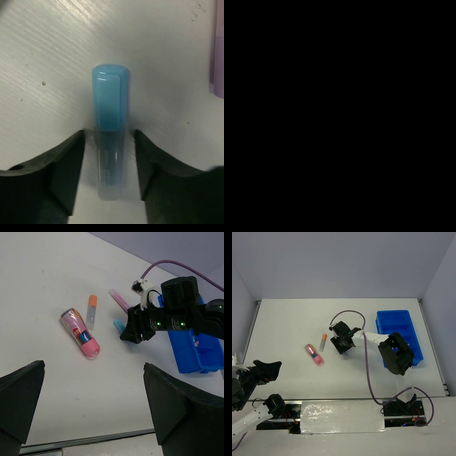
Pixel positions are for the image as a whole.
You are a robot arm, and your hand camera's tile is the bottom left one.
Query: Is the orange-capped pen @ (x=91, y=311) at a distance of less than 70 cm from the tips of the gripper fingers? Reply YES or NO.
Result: YES
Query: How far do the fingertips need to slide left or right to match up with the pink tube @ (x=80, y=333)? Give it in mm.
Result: 45 mm left
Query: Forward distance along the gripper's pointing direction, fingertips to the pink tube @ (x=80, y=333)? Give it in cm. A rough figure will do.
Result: About 23 cm
